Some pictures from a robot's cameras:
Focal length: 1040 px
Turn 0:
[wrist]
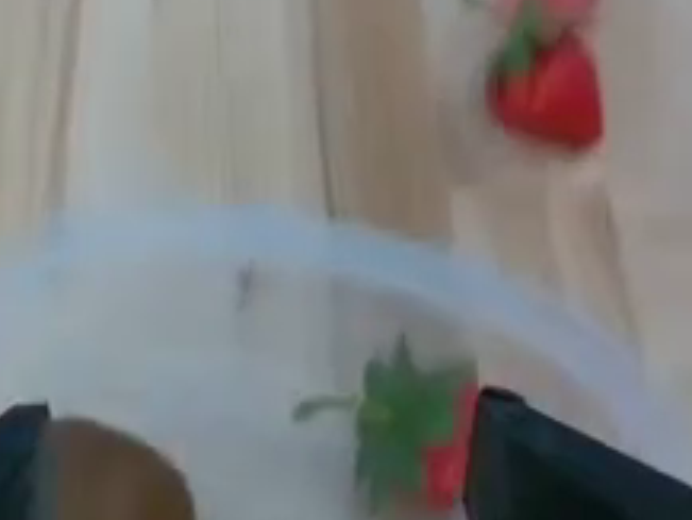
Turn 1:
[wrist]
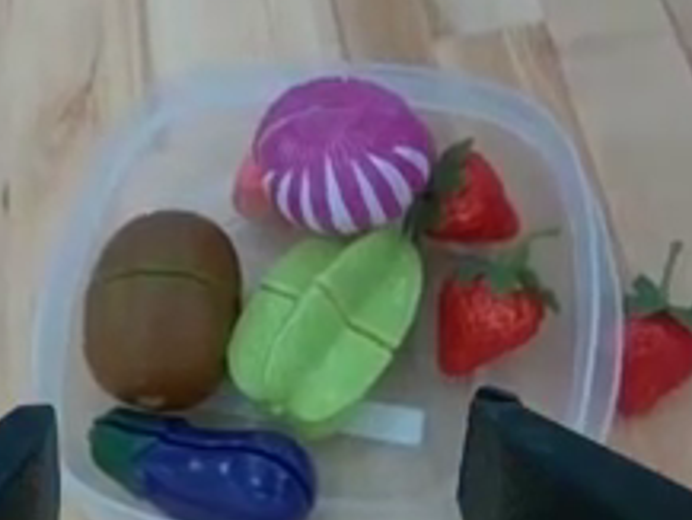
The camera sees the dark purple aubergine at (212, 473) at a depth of 302 millimetres.
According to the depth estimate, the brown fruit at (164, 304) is 312 millimetres from the camera.
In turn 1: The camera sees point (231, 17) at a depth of 435 millimetres.
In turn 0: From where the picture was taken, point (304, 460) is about 256 millimetres away.
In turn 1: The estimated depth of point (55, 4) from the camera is 445 millimetres.
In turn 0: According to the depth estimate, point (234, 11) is 338 millimetres from the camera.
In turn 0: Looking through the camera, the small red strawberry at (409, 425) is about 235 millimetres away.
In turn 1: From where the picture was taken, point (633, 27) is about 420 millimetres away.
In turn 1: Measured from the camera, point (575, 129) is 398 millimetres away.
